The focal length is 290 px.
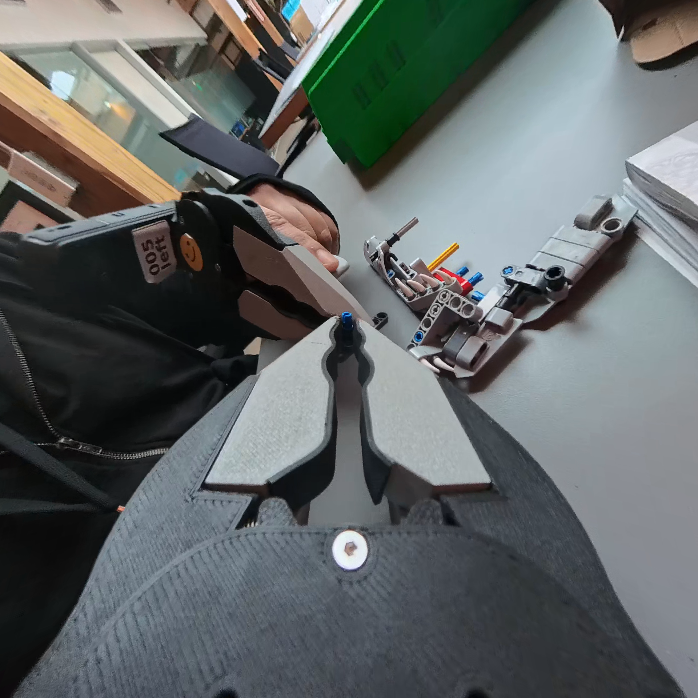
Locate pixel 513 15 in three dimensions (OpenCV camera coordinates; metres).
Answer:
(0.167, -0.338, 0.297)

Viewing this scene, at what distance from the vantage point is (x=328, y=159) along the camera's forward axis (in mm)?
528

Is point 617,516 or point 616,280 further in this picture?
point 616,280

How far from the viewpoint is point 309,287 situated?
0.160 m

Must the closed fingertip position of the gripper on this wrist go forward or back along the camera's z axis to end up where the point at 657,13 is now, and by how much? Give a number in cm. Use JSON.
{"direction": "forward", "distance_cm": 2.5}

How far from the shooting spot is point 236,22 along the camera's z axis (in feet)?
12.061

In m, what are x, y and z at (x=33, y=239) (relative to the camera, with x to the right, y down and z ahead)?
(-0.154, -0.053, 0.142)

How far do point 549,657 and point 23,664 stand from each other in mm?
322

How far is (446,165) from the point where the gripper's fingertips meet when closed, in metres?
0.203

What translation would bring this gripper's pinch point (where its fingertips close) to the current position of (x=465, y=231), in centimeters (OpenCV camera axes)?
(8.2, -6.8, 5.1)

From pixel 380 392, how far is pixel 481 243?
0.490 feet

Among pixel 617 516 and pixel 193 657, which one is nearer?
pixel 193 657

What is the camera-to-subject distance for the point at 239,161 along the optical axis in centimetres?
122.4

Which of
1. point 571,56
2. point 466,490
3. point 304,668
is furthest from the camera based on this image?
point 571,56

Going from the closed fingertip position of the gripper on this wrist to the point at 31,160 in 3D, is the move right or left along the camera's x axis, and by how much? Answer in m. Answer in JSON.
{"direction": "left", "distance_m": 0.758}

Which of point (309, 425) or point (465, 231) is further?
point (465, 231)

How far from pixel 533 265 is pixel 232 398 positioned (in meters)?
0.143

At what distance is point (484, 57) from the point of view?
309 mm

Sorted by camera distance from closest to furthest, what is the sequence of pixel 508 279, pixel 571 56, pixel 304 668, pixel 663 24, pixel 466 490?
pixel 304 668
pixel 466 490
pixel 508 279
pixel 663 24
pixel 571 56

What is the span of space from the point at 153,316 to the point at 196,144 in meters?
1.099

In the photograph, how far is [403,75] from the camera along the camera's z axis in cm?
31.1

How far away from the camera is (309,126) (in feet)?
3.230

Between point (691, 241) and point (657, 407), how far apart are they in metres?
0.066

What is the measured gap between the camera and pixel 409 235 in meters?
0.247

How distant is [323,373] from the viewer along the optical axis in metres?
0.097

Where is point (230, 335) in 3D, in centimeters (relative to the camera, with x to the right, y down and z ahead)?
(-18.1, -2.0, 44.8)

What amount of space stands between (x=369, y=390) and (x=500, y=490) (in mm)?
42
